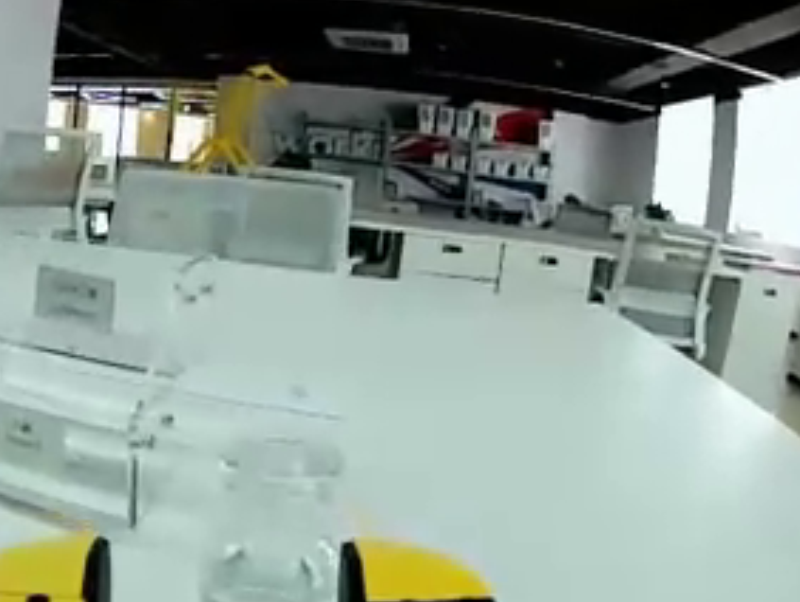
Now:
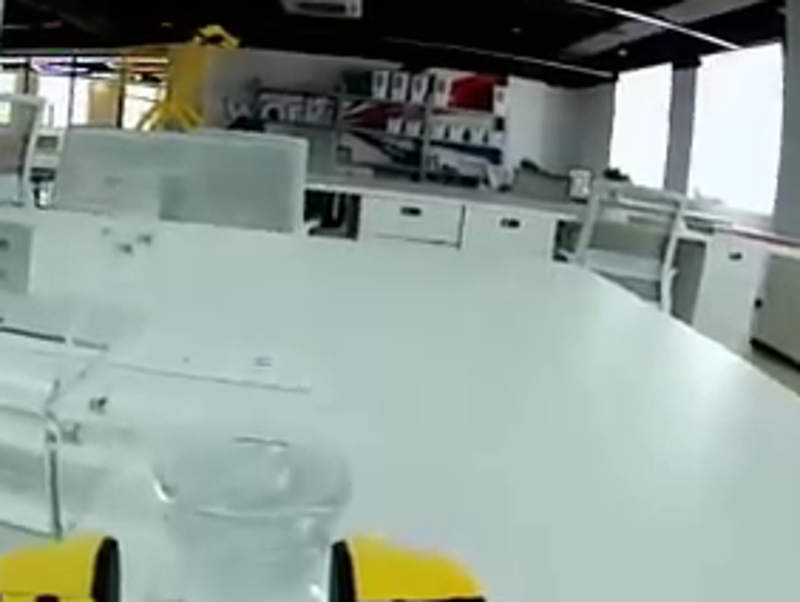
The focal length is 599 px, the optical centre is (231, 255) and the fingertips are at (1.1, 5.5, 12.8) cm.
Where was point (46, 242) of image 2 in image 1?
[126, 291]
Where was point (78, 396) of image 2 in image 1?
[152, 414]
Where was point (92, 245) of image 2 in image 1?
[165, 295]
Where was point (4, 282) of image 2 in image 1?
[92, 323]
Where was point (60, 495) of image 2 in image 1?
[138, 490]
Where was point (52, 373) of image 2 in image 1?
[134, 397]
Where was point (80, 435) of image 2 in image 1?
[155, 445]
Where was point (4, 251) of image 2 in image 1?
[93, 298]
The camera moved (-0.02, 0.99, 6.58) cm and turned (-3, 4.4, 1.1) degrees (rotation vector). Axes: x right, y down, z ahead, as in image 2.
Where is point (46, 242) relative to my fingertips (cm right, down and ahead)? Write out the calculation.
Match in image 1: (126, 291)
Lens distortion: too large to triangulate
Depth ≈ 25.2 cm
Right of the camera ≈ -8.0 cm
Down from the camera ≈ -0.6 cm
Offset = (right, down, depth) - fingertips = (-8.0, -0.6, 25.2) - (1.1, 5.5, 12.8) = (-9.1, -6.1, 12.4) cm
Between the fingers? no
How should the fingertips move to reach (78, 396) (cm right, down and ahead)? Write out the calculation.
Match in image 1: (152, 414)
Lens distortion: too large to triangulate
Depth ≈ 22.6 cm
Right of the camera ≈ -6.0 cm
Down from the camera ≈ 5.5 cm
Offset = (right, down, depth) - fingertips = (-6.0, 5.5, 22.6) - (1.1, 5.5, 12.8) = (-7.1, 0.0, 9.8) cm
Between the fingers? no
